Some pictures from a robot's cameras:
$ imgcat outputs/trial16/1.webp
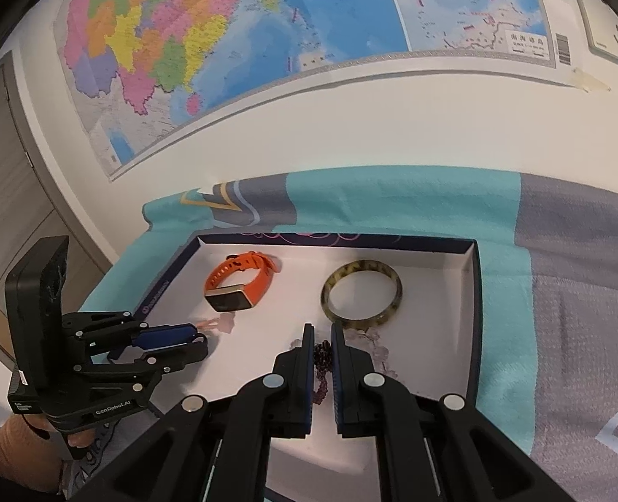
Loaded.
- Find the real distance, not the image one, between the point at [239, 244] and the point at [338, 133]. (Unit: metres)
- 0.157 metres
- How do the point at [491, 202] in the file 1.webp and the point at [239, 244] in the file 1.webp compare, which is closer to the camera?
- the point at [491, 202] in the file 1.webp
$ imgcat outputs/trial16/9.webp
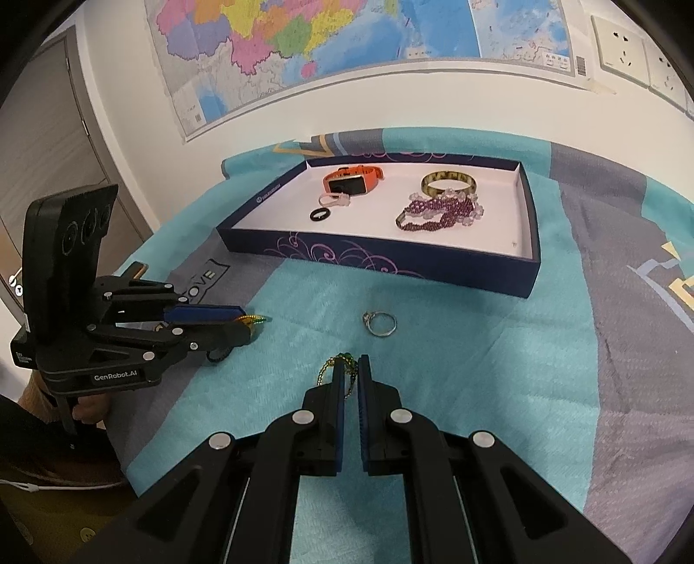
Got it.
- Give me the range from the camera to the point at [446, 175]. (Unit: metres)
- 0.274 metres
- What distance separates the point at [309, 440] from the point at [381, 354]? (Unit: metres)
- 0.083 metres
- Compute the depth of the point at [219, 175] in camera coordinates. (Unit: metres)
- 0.640 metres
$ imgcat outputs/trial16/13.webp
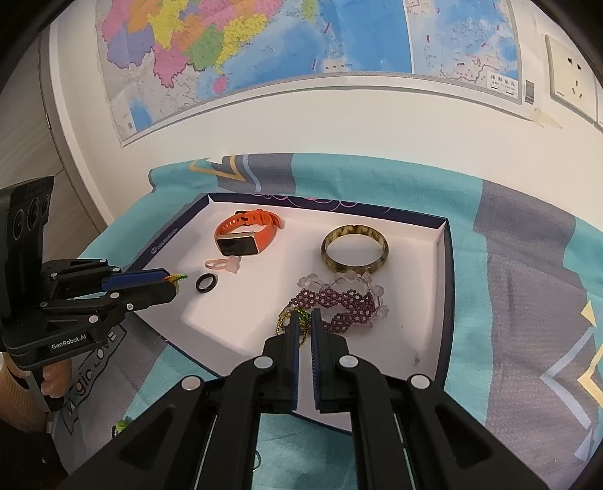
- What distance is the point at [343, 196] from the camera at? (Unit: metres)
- 0.298 metres
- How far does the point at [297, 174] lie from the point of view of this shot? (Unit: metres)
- 0.312 metres
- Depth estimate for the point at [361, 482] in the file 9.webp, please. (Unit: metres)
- 0.102 metres
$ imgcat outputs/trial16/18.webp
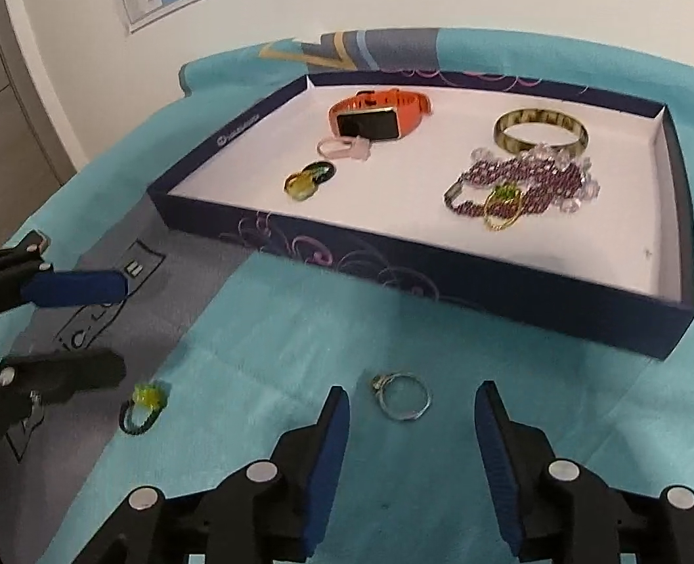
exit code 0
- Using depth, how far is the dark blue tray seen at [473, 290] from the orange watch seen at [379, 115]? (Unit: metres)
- 0.156 metres
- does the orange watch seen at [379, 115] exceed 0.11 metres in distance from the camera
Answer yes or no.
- yes
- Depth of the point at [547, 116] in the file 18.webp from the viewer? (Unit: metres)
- 0.237 metres
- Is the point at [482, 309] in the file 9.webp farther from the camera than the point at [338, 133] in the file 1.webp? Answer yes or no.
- no
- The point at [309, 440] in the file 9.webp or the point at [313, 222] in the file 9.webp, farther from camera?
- the point at [313, 222] in the file 9.webp
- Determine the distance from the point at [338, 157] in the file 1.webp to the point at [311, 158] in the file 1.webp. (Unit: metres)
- 0.033 metres
